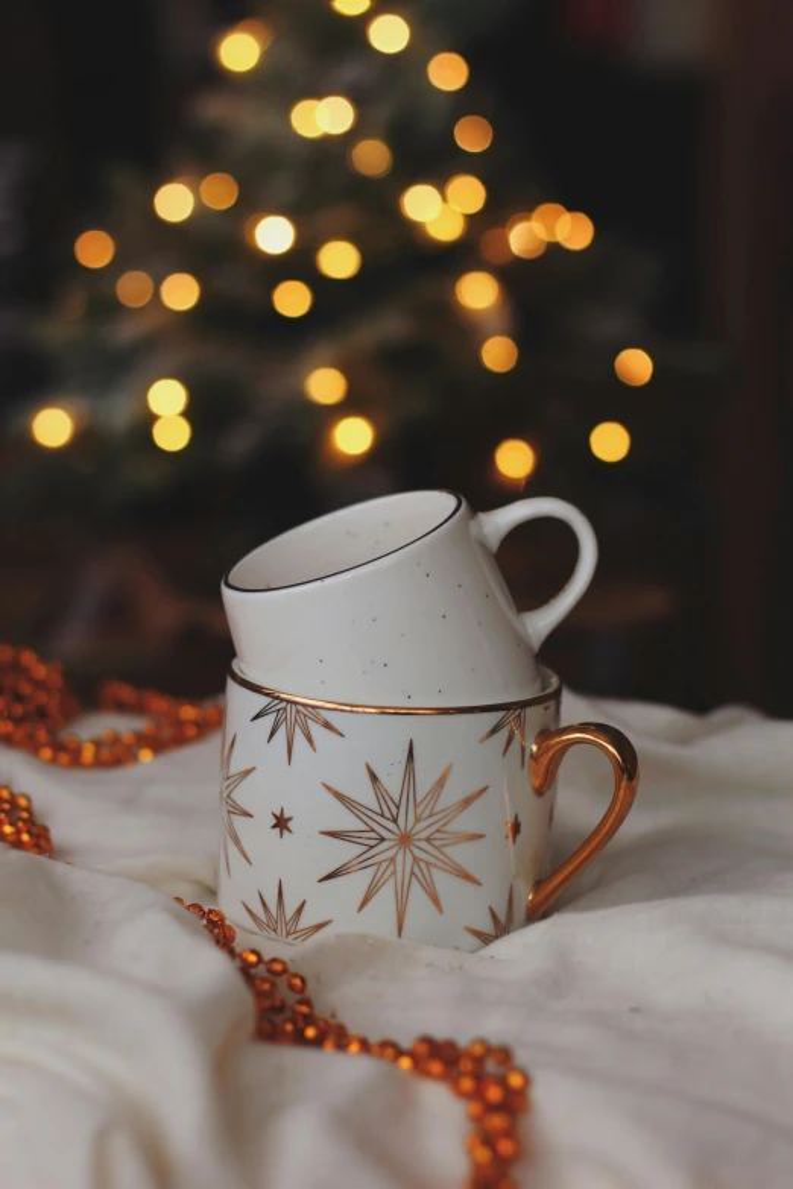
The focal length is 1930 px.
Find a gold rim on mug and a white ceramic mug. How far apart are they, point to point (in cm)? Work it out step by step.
Gold rim on mug: at (353, 708), depth ≈ 51.2 cm
White ceramic mug: at (398, 814), depth ≈ 51.5 cm
Gap in the image plane ≈ 3.1 cm
Depth gap = 51.5 - 51.2 = 0.3 cm
Distance = sqrt(gap in the image plane^2 + depth gap^2) = sqrt(3.1^2 + 0.3^2) = 3.1 cm
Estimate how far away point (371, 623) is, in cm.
51.2
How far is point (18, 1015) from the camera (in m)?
0.452
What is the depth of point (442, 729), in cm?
51.4
